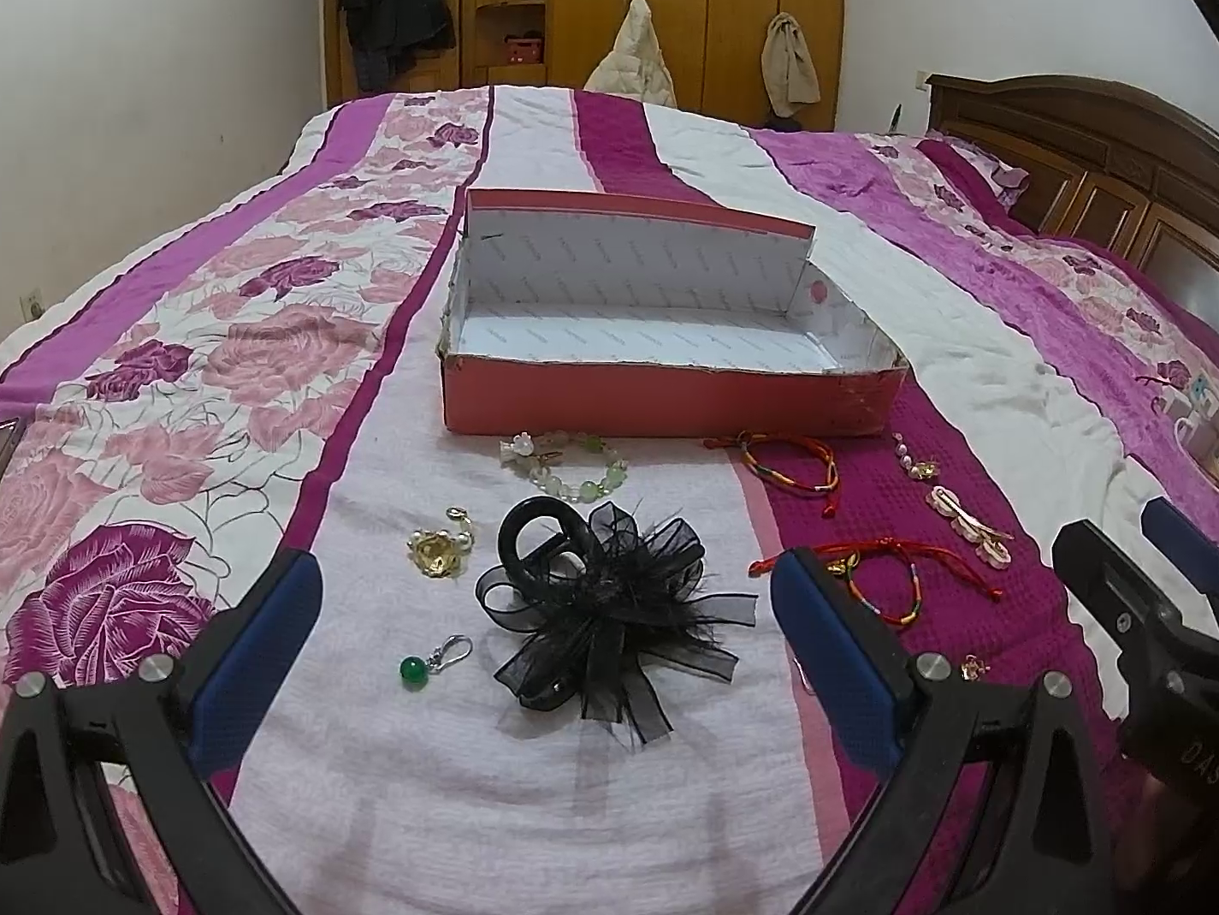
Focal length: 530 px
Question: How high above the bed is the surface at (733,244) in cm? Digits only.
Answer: 5.2

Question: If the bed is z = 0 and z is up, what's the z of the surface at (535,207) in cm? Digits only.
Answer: 7.2

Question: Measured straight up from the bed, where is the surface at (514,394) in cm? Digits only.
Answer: 2.5

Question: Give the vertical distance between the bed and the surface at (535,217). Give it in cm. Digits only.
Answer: 6.4

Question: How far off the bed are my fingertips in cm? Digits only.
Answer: 6.7

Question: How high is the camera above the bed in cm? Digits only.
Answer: 17.3

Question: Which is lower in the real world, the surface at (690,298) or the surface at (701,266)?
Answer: surface at (690,298)

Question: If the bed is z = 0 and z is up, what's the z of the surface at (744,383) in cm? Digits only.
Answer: 3.5

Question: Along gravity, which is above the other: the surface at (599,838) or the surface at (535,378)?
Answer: surface at (535,378)

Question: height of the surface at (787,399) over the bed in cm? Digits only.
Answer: 2.5

